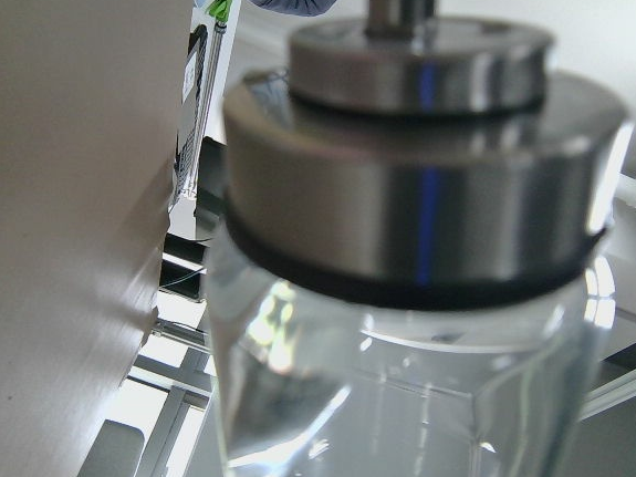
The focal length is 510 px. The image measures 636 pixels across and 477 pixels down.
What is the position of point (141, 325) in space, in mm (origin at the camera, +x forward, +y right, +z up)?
(1073, -371, -183)

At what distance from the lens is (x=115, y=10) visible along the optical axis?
0.410 meters

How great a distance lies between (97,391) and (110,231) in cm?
41.8

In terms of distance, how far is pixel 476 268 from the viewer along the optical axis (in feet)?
0.905

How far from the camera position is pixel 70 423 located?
2.569ft

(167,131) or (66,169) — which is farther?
(167,131)

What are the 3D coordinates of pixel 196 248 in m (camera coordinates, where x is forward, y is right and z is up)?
(1.016, -0.242, -0.020)

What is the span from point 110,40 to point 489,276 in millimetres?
352

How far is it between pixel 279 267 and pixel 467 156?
117mm

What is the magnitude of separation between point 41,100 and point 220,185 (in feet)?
1.767

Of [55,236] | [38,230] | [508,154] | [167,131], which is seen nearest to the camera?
[508,154]

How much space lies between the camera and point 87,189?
1.632ft

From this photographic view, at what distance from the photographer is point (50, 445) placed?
716 mm

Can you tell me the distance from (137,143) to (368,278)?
42.0cm

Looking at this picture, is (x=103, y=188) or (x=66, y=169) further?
(x=103, y=188)

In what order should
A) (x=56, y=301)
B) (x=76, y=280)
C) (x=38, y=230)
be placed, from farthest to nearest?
1. (x=76, y=280)
2. (x=56, y=301)
3. (x=38, y=230)

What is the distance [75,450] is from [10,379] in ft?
1.630

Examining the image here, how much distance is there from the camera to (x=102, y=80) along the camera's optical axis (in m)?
0.436

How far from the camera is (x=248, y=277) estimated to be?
0.952ft

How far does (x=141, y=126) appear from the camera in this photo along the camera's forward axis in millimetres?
584

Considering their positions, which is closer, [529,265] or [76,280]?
[529,265]

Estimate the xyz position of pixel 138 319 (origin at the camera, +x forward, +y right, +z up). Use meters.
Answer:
(1.018, -0.357, -0.161)

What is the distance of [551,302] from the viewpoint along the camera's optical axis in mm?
328
